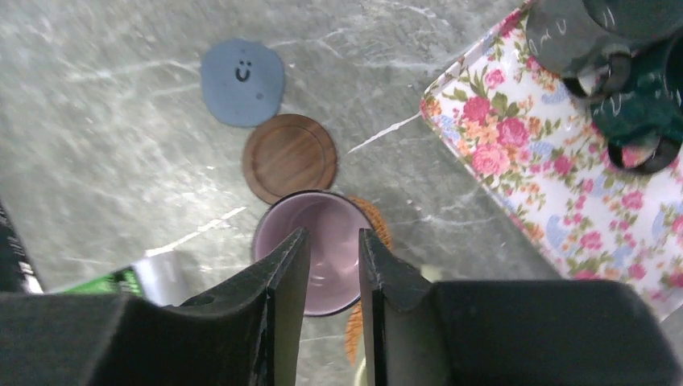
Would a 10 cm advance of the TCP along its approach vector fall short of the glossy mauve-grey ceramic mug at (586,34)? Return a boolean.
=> True
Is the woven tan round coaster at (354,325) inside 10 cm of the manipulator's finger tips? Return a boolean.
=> False
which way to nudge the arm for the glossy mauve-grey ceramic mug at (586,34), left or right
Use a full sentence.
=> To center on the glossy mauve-grey ceramic mug at (586,34), the arm must translate right.
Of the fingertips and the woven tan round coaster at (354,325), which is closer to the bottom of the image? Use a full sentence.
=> The woven tan round coaster at (354,325) is nearer the bottom of the image than the fingertips.
